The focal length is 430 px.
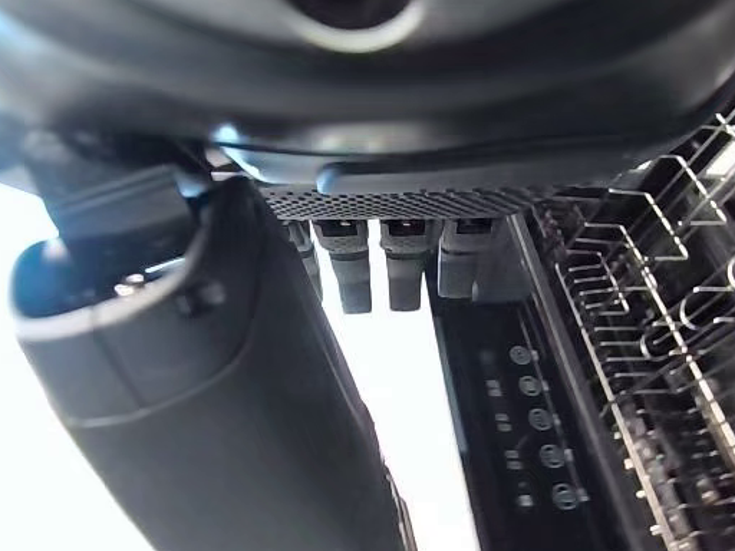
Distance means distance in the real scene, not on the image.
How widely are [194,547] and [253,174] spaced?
5.7cm

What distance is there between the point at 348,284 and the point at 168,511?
10.3 cm

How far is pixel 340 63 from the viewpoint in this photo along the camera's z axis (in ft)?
0.15

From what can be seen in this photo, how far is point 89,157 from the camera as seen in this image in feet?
0.17

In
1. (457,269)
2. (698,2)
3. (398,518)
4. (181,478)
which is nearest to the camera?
(698,2)

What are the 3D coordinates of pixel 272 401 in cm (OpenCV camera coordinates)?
(-1.4, 1.8, 6.3)

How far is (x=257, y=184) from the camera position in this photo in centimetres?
7.3

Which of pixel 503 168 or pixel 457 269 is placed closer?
pixel 503 168

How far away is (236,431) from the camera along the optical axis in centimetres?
6.1

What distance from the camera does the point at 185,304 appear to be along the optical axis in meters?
0.05

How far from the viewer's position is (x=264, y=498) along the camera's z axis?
2.67 inches

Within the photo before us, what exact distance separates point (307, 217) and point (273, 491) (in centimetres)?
6.9

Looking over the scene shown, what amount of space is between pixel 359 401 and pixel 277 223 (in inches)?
1.55

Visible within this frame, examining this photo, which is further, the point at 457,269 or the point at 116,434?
the point at 457,269

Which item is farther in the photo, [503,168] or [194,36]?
[503,168]

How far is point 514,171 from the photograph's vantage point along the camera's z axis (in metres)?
0.07

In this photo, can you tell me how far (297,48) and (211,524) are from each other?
0.07 m

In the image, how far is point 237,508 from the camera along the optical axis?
0.07 meters

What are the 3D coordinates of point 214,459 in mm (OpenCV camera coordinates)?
(-21, 26, 62)

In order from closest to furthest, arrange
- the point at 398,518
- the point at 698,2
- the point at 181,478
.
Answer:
the point at 698,2 < the point at 181,478 < the point at 398,518

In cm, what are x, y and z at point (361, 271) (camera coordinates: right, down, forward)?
(-0.2, -0.1, 16.0)

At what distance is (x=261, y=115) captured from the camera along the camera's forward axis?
0.164ft
